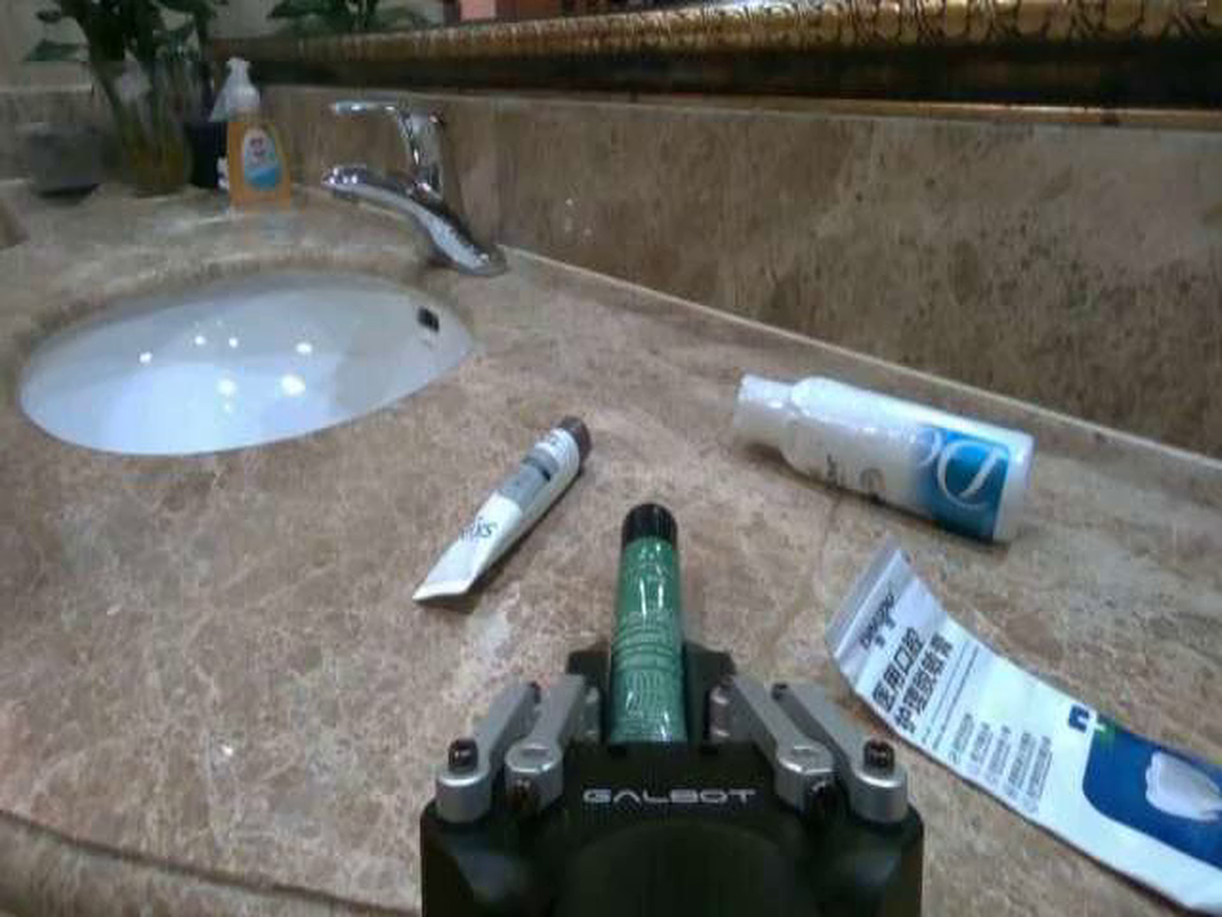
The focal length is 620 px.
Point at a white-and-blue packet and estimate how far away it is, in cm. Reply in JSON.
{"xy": [1011, 723], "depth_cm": 20.5}
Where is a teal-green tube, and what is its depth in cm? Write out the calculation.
Position in the image: (644, 627)
Edges: (615, 623), (682, 623)
Size in the image = 682 - 615 = 67 px
Physical size ≈ 2.3 cm
Depth = focal length · physical size / size in the image = 620 · 2.3 / 67 = 21.3 cm
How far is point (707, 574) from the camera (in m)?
0.273
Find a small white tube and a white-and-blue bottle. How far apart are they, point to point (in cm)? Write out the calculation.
Small white tube: pixel (505, 512), depth ≈ 28.2 cm
White-and-blue bottle: pixel (888, 453), depth ≈ 29.4 cm
Gap across the image ≈ 18.0 cm
Depth gap = 29.4 - 28.2 = 1.2 cm
Straight-line distance = √(gap across the image² + depth gap²) = √(18.0² + 1.2²) = 18.0 cm
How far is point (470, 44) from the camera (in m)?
0.693
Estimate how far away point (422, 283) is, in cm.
67.1
